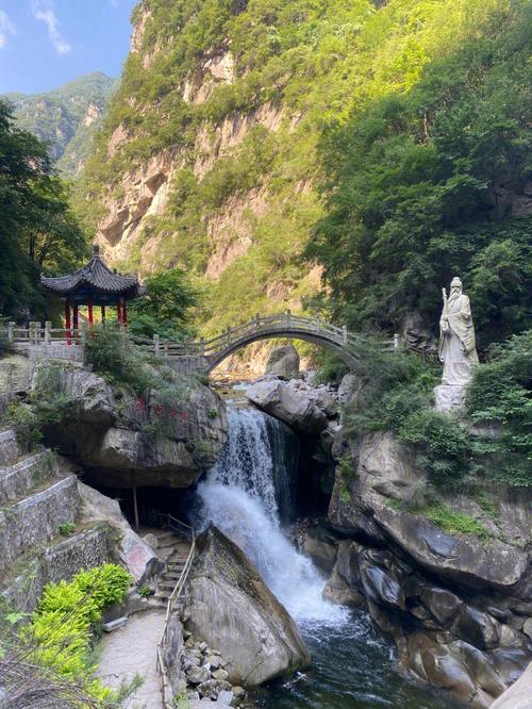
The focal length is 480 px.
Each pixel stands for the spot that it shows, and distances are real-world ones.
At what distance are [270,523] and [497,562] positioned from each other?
26.1 feet

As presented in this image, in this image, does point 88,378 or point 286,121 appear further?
point 286,121

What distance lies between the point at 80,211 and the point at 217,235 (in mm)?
23211

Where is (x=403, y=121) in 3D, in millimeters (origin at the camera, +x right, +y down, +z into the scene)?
(6506, -10978, 22688)

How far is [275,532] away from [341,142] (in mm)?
19862

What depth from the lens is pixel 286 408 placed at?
1941 centimetres

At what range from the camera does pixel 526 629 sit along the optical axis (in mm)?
11844

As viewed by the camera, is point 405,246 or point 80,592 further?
point 405,246

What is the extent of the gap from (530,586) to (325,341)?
34.9ft

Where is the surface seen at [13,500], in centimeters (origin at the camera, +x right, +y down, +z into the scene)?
(-532, 308, 1011)

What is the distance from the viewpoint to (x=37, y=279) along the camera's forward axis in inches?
942

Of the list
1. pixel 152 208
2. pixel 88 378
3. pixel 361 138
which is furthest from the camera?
pixel 152 208

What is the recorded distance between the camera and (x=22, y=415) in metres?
12.1

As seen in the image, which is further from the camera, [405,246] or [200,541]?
[405,246]

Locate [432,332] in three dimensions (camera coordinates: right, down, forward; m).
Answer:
(6.80, -0.89, 19.61)

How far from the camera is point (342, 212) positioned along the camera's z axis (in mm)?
22531

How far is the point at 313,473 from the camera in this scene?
2066cm

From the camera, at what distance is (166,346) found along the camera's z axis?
17125mm

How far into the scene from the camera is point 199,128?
56.0 meters

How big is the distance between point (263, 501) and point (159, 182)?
49012 mm

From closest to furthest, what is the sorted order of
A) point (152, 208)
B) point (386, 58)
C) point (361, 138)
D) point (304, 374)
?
point (361, 138) → point (304, 374) → point (386, 58) → point (152, 208)

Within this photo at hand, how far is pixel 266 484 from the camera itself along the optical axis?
18.4 meters

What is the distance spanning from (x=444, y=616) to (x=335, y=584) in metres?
3.75
